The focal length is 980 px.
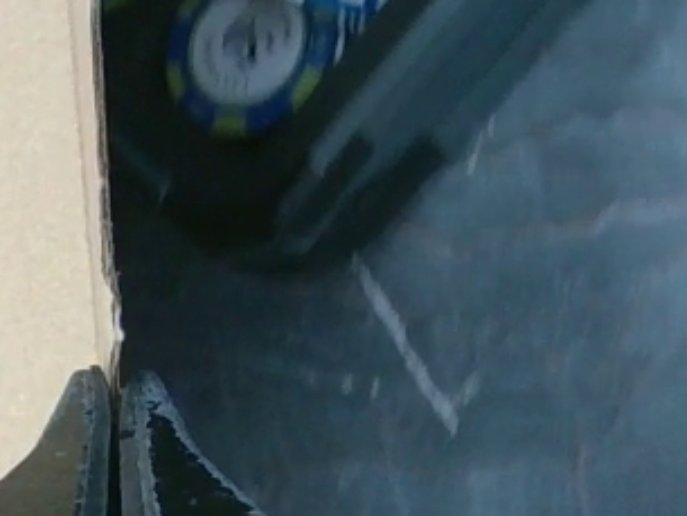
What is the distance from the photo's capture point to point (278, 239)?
0.204 meters

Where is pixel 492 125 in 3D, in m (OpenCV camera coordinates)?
(0.034, -0.032, 0.245)

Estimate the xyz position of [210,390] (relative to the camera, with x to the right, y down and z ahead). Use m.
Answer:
(-0.035, 0.035, 0.257)

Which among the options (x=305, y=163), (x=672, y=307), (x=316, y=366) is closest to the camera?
(x=305, y=163)

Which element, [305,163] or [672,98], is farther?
[672,98]

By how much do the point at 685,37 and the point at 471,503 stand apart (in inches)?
4.43

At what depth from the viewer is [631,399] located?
222 mm

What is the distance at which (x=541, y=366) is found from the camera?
0.753 feet

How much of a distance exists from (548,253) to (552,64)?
0.148ft

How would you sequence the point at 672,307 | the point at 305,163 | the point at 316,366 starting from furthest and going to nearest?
the point at 316,366 → the point at 672,307 → the point at 305,163

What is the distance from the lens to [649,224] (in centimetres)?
22.8

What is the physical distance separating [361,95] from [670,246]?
0.251ft

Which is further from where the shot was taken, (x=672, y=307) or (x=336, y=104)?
(x=672, y=307)

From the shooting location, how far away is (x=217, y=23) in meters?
0.216

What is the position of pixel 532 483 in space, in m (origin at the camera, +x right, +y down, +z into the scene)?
(0.040, 0.049, 0.225)

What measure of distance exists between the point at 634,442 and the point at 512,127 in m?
0.076

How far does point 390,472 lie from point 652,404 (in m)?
0.058

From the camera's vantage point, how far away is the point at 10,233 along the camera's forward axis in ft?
0.697

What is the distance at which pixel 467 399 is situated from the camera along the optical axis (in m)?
0.234

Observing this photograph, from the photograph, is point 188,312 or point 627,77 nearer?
point 627,77

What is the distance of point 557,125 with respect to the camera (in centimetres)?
23.9

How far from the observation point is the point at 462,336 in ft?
0.777

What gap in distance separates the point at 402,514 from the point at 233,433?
0.048 metres
